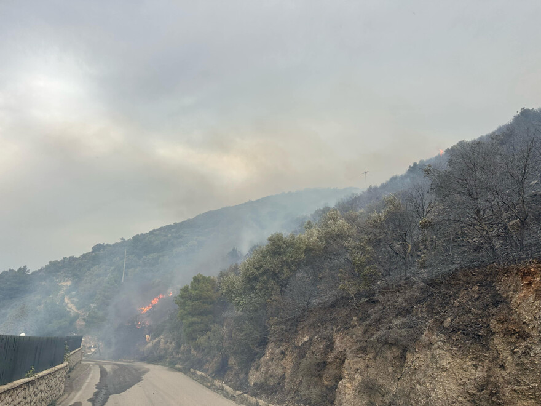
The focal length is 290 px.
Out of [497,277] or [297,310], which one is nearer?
[497,277]

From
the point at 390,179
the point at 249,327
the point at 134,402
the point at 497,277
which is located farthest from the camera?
the point at 390,179

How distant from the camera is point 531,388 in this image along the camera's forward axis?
335 inches

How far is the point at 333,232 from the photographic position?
24.8 meters

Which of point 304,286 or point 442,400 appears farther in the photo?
point 304,286

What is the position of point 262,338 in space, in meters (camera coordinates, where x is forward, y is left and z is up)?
(26.00, 0.74, -12.08)

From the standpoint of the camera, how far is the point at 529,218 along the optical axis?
14.2 metres

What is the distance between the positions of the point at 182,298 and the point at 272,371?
25797 mm

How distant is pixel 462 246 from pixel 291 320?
42.7 ft

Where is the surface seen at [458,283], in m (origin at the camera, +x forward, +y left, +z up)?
(12.79, -8.27, -3.53)

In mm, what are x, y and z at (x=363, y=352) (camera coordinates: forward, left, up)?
(14469, -4642, -7430)

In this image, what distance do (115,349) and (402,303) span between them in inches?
2983

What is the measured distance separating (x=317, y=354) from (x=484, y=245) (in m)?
10.9

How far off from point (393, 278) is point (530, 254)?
23.3ft

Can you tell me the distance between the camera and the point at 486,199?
13789 mm

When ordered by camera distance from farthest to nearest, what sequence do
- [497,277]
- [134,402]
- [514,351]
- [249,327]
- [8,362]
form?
1. [249,327]
2. [134,402]
3. [8,362]
4. [497,277]
5. [514,351]

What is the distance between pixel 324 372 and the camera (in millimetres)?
16234

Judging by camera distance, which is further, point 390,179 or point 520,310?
point 390,179

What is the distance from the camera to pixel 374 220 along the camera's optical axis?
21.8m

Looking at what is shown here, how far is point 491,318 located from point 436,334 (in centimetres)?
210

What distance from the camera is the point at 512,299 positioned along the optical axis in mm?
10047

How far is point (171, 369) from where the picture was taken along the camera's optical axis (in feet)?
135

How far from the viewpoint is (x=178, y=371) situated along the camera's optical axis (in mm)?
38688
